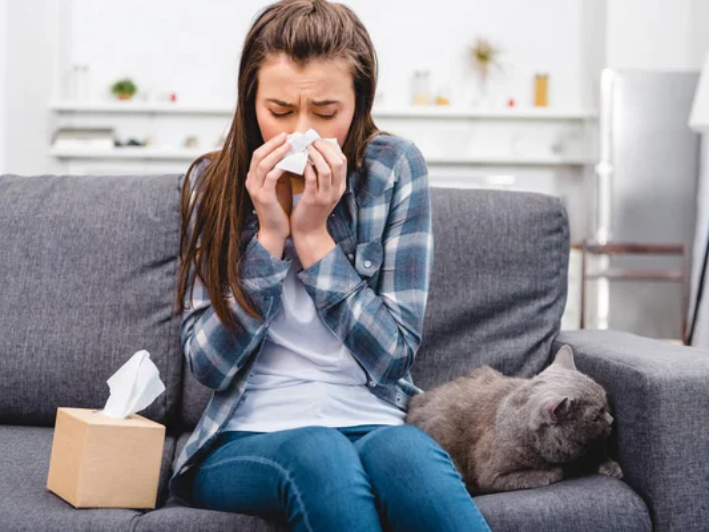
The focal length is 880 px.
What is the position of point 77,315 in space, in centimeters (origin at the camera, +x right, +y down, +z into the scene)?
(-54, 10, 172)

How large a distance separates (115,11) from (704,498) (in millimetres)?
5545

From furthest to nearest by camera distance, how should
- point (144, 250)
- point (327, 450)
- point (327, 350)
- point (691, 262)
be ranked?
1. point (691, 262)
2. point (144, 250)
3. point (327, 350)
4. point (327, 450)

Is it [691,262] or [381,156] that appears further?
[691,262]

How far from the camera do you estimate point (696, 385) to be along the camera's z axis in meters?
1.35

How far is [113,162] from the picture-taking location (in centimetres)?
590

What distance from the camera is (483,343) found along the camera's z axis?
175 centimetres

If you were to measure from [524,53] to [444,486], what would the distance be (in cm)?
530

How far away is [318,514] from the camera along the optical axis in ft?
3.63

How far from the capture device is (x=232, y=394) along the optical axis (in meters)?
1.38

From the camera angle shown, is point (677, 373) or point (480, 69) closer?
point (677, 373)

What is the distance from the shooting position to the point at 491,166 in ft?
19.3

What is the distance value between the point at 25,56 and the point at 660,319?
4.25 metres

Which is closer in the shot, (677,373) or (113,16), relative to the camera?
(677,373)

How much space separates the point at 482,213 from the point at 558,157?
416 centimetres

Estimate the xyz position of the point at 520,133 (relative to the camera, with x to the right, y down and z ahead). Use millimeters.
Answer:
(1114, -887, 5907)

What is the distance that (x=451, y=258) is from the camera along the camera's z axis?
5.78 feet

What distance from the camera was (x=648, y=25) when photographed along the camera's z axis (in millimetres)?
5783

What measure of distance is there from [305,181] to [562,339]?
700 mm

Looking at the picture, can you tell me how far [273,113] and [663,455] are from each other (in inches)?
31.1

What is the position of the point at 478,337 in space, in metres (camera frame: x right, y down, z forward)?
(0.25, 0.14, 1.75)

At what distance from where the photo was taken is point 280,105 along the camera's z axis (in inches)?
53.6

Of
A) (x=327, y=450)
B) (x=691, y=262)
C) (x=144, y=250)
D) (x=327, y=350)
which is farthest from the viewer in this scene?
(x=691, y=262)
